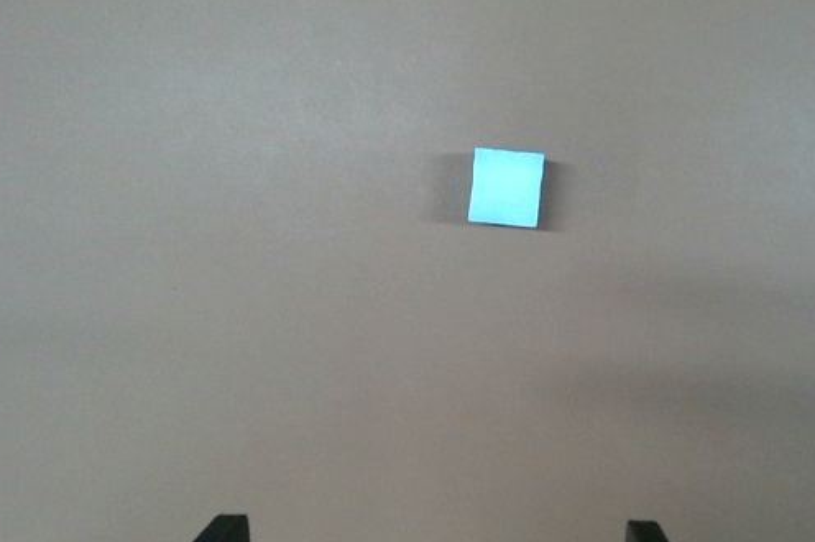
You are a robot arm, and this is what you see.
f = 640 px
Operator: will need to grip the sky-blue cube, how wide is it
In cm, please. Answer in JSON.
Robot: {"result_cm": 5.7}
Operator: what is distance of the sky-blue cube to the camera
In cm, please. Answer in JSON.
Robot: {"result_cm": 53.6}
